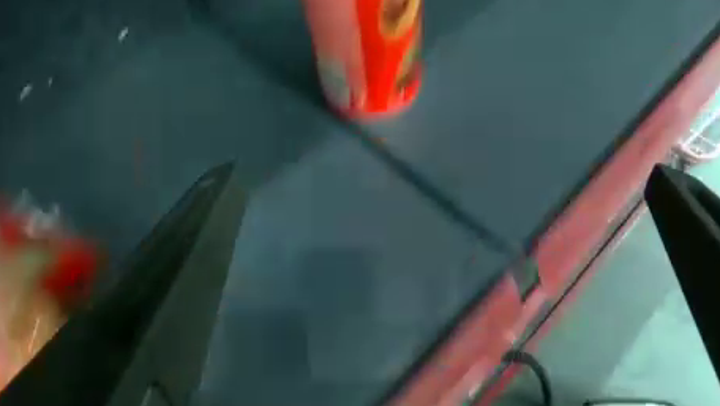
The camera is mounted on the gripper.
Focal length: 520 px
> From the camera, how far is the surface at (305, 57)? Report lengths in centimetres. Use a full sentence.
Seen from the camera, the surface at (305, 57) lies at a depth of 37.5 centimetres.
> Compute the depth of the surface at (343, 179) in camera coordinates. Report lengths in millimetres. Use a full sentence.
Looking through the camera, the surface at (343, 179) is about 322 millimetres away.
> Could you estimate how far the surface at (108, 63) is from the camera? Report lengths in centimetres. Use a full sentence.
Relative to the camera, the surface at (108, 63) sits at a depth of 38.4 centimetres.
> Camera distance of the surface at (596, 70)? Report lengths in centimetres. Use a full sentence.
Measured from the camera, the surface at (596, 70) is 34.6 centimetres away.
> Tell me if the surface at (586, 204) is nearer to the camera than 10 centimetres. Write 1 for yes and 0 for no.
0
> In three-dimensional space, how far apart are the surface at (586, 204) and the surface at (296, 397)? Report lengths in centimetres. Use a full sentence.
As the crow flies, the surface at (586, 204) to the surface at (296, 397) is 19.3 centimetres.
